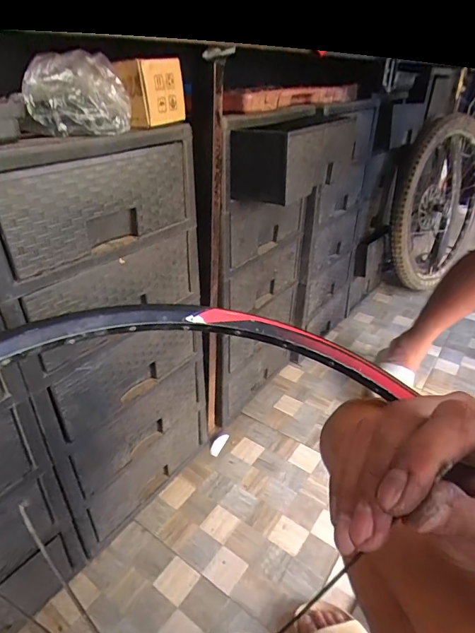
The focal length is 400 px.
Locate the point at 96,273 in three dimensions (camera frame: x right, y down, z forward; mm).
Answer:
(-207, -64, 590)

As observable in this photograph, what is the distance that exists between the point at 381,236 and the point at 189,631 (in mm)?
1322

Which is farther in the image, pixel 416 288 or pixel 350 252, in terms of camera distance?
pixel 416 288

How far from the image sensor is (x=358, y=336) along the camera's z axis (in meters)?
1.515

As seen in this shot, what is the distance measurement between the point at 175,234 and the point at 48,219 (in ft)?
0.785

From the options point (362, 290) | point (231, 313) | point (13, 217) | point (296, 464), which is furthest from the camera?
point (362, 290)

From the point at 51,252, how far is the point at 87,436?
336 mm

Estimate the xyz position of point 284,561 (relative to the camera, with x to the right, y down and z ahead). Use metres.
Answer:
(0.095, 0.497, 0.813)

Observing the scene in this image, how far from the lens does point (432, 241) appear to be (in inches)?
90.07

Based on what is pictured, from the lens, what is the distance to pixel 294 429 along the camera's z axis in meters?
1.123

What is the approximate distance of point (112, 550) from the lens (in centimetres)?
83.2

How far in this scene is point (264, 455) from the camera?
1.042 m

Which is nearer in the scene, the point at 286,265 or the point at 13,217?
the point at 13,217

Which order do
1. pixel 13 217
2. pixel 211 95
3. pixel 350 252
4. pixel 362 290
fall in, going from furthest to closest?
pixel 362 290 → pixel 350 252 → pixel 211 95 → pixel 13 217

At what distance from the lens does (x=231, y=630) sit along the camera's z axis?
71.0 cm

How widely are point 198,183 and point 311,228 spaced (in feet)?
1.645

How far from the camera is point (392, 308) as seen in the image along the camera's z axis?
1768 mm

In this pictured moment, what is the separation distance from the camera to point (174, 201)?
67.0 centimetres

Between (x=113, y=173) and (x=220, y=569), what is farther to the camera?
(x=220, y=569)

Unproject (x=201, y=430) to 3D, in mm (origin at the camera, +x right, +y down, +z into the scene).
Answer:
(-89, 286, 1006)

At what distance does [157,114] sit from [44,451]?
0.534 metres

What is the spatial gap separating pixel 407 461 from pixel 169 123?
57.5 cm

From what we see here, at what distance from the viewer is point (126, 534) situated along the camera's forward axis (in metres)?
0.859
